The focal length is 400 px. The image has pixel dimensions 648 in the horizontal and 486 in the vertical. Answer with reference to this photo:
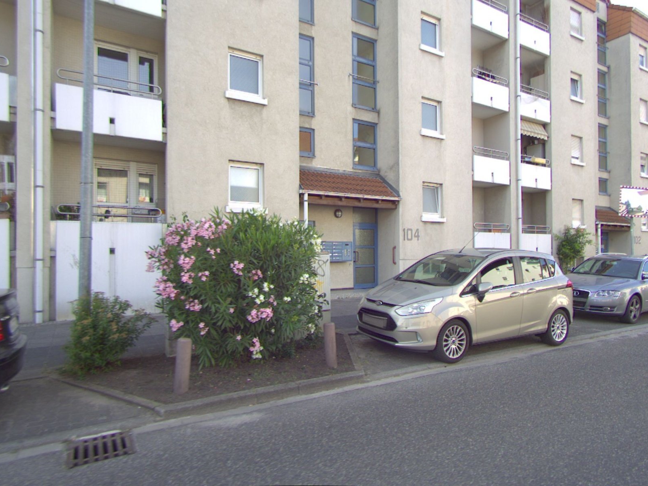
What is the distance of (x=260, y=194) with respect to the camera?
34.3 feet

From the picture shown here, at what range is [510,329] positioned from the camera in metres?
6.32

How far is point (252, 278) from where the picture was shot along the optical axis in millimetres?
4834

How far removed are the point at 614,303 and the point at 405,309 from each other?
620cm

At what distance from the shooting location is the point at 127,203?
9.83m

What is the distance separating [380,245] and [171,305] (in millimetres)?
9690

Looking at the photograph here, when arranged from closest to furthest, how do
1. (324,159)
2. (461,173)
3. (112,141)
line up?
1. (112,141)
2. (324,159)
3. (461,173)

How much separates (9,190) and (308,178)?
7055mm

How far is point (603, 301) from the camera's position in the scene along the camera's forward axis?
8980mm

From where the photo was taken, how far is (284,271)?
5.12 metres

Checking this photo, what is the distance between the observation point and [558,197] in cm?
1792

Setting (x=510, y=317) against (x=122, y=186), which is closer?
(x=510, y=317)

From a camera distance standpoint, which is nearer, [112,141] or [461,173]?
[112,141]

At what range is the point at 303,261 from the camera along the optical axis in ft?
17.1

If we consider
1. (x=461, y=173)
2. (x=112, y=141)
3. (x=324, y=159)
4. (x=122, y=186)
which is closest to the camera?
(x=112, y=141)

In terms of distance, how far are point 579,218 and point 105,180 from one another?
1945 cm

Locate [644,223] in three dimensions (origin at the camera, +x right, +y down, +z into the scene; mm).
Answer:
(17375, -994, 22305)

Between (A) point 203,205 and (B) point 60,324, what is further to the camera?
(A) point 203,205

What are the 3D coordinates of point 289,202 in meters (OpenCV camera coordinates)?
(-0.93, -1.06, 10.81)

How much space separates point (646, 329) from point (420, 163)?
294 inches

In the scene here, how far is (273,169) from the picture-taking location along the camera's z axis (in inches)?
415

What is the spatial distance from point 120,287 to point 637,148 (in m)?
25.8

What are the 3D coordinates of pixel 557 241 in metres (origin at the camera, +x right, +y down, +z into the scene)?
(10.06, -0.08, 17.57)
